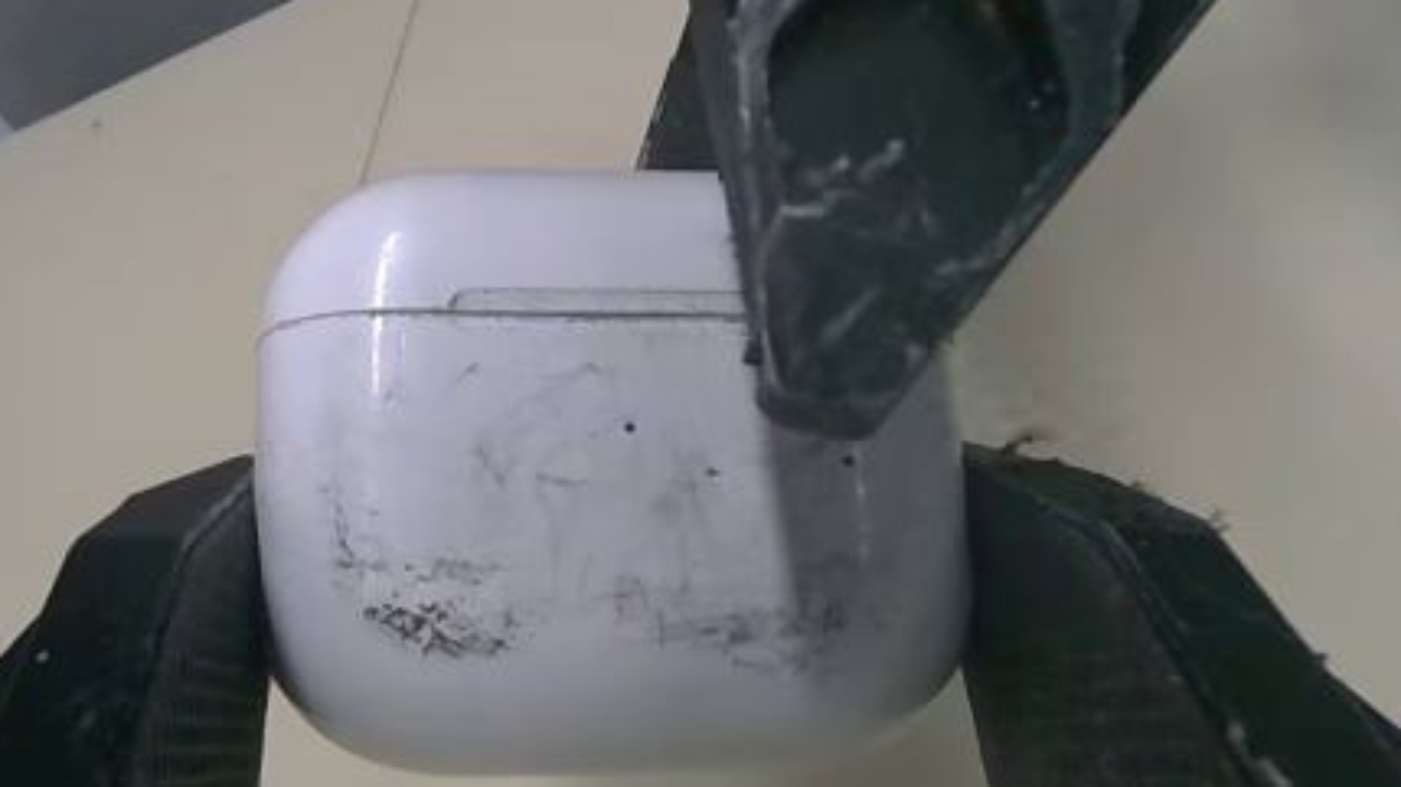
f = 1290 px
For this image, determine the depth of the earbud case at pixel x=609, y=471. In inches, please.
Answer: 3.3
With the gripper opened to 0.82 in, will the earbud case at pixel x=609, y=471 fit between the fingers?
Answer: No.
